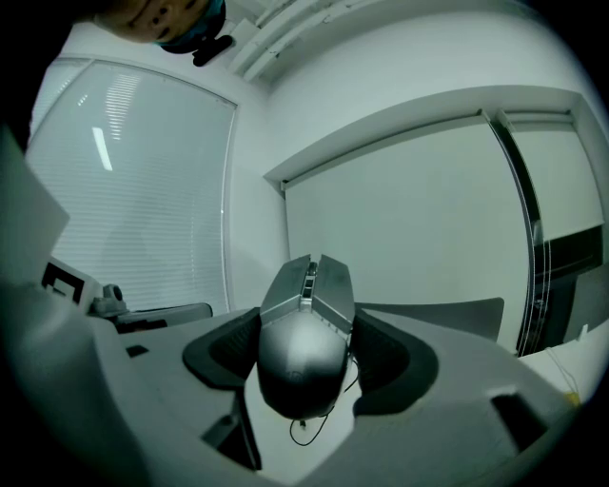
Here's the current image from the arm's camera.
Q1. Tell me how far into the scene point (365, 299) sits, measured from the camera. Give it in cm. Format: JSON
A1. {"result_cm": 60.3}

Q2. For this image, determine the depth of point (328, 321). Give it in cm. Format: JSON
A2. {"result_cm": 8.9}

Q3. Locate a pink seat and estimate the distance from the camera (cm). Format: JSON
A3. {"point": null, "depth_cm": null}

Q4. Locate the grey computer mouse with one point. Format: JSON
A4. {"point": [303, 366]}

